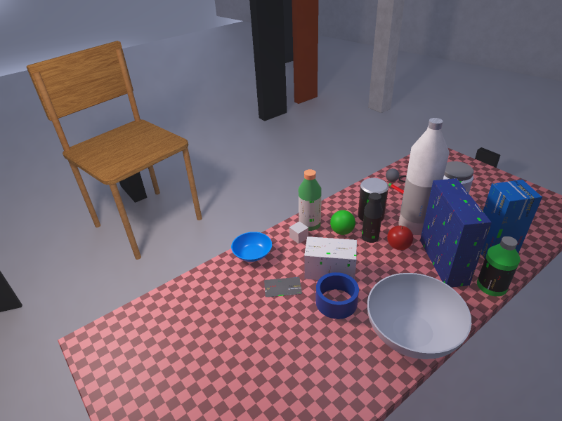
The bottle at pixel [310, 201] — depth in centimeters?

108.1

Quick one: depth of the cube at pixel [298, 232] in centimeters?

108.3

I'd like to know the distance between pixel [399, 377] and pixel [333, 220]. (Unit: centimeters)

42.9

Which has the larger depth value, pixel [334, 236] or pixel [399, 377]?

pixel [334, 236]

Please tell me the depth of pixel [421, 370] as seen from the camera. (Unit: centimeters)

80.2

How far is pixel [342, 219] from where the picture was taken in centimeters?

108.1

How far from the camera would you say pixel [468, 171] is in centimeters?

110.4

depth of pixel [333, 245]
(Unit: centimeters)

97.8

